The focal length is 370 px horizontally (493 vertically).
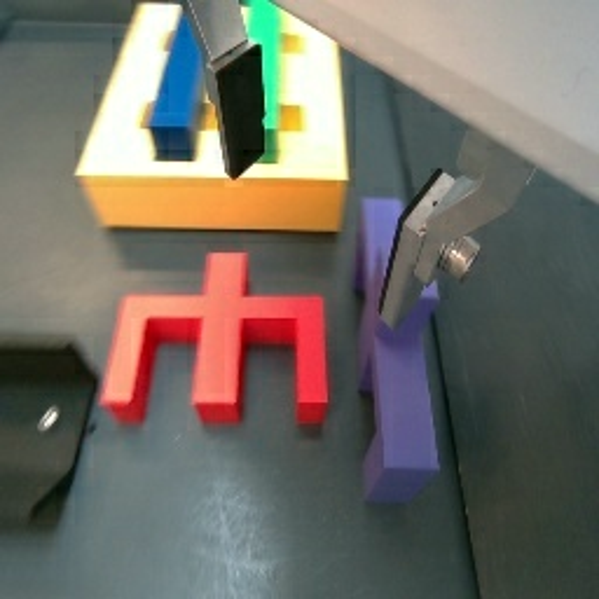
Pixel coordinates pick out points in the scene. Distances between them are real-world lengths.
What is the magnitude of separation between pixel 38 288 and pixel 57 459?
129 millimetres

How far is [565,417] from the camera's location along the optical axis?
0.218 meters

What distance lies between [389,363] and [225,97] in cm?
14.6

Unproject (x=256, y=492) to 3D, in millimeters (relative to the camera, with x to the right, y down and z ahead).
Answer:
(-26, 101, 254)

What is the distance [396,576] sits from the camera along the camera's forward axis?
0.767 feet

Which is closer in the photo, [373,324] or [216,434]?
[373,324]

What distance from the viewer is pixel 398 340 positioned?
0.757ft

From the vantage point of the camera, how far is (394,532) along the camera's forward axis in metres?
0.245

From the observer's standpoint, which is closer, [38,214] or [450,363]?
[450,363]

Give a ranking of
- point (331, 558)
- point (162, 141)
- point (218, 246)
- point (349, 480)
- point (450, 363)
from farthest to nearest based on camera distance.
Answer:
1. point (218, 246)
2. point (162, 141)
3. point (450, 363)
4. point (349, 480)
5. point (331, 558)

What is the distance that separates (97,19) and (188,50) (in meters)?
0.276

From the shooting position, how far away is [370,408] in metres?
0.282

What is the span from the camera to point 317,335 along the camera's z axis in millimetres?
274

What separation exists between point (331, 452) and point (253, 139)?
175 millimetres

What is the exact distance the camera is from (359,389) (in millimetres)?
285

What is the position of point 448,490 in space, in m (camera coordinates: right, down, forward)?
(0.110, 0.102, 0.257)

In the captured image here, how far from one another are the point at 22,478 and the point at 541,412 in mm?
339

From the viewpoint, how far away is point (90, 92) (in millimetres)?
448

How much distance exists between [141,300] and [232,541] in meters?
0.149

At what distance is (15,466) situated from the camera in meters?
0.252

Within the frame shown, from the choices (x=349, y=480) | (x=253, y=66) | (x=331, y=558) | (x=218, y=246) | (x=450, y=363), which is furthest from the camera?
(x=218, y=246)

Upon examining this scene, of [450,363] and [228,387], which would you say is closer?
[228,387]

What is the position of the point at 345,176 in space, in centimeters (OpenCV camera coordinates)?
(4.5, -7.9, 31.3)
